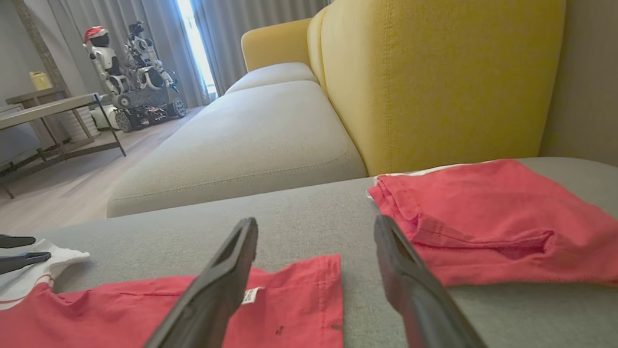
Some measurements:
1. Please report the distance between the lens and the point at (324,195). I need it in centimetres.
About 35.9 cm.
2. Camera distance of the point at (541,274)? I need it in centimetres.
Depth: 16.9 cm.
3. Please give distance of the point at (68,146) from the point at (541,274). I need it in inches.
About 137.3 in apart.
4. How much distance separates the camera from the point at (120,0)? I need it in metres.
3.196 m from the camera.
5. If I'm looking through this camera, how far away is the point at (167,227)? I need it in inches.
Roughly 13.7 in from the viewpoint.
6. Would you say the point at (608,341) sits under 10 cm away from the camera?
No
